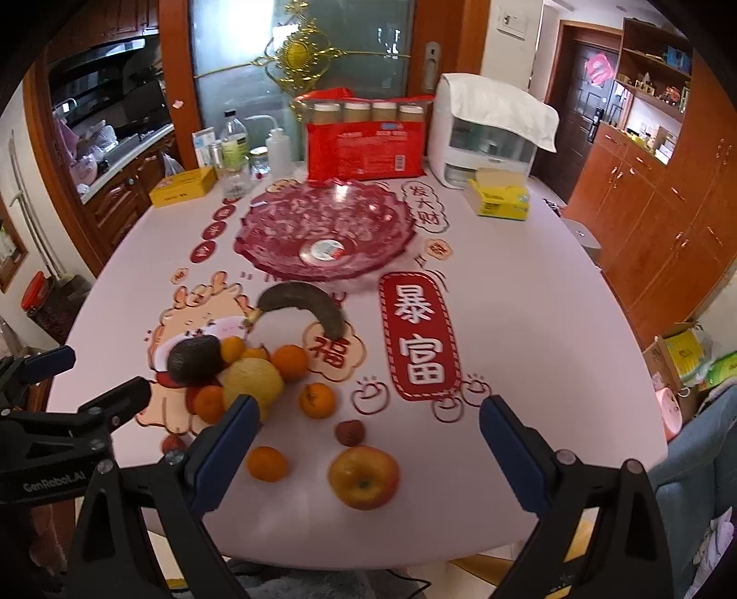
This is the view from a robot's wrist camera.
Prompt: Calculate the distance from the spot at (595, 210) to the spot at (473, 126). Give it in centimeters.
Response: Estimated: 180.3 cm.

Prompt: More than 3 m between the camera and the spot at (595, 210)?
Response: No.

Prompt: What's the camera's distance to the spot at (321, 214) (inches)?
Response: 19.7 in.

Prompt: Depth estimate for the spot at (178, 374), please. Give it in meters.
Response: 0.274 m, roughly.

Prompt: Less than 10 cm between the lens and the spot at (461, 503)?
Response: No.

